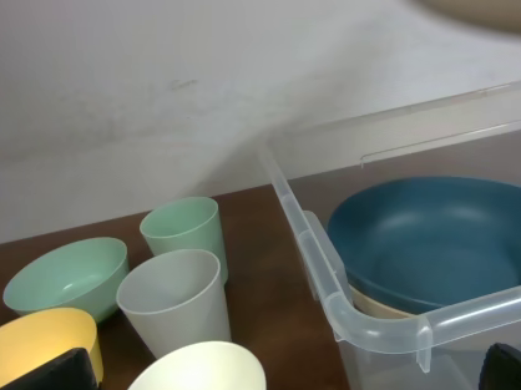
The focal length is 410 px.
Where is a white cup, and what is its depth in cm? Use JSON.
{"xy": [171, 293], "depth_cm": 33.1}
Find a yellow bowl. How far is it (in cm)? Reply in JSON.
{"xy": [44, 334], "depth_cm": 34.0}
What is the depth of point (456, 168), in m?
0.427
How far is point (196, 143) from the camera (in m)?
0.591
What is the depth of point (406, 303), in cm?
25.9
